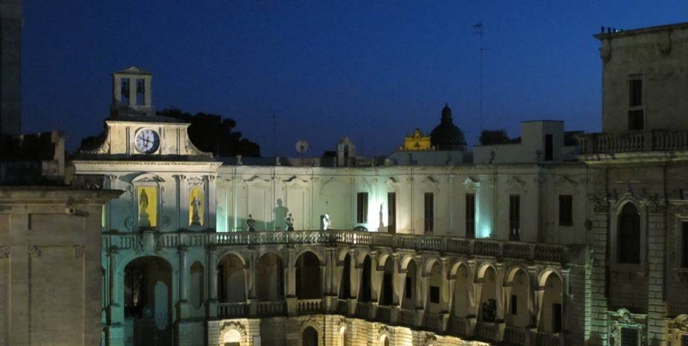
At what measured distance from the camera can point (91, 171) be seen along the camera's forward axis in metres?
69.2

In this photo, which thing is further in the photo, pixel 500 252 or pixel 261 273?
pixel 261 273

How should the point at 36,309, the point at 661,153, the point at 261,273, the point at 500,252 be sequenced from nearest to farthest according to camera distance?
the point at 36,309
the point at 661,153
the point at 500,252
the point at 261,273

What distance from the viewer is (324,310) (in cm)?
7600

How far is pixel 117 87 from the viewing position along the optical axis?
7206 cm

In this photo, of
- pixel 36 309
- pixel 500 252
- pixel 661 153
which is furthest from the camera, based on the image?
pixel 500 252

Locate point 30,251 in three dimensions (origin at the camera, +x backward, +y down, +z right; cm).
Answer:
(-4066, 257, -1034)

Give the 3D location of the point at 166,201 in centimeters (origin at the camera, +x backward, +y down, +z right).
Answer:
(-7156, 164, -1031)

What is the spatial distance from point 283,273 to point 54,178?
119 ft

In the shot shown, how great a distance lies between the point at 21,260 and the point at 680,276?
26472 mm

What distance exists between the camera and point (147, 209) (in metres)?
71.8

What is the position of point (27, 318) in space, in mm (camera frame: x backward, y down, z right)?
(-40844, 4826, -10464)

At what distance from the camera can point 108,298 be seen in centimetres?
6900

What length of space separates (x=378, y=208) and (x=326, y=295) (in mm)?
6441

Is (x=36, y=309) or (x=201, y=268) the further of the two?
(x=201, y=268)

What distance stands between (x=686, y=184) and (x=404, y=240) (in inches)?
941

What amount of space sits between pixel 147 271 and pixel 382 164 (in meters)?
16.6

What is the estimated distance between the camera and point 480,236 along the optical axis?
6938 centimetres

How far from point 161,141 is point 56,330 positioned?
102 ft

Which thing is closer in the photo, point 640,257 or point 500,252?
point 640,257

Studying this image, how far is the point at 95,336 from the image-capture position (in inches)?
1620

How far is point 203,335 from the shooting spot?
237ft

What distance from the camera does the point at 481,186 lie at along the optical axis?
227 feet
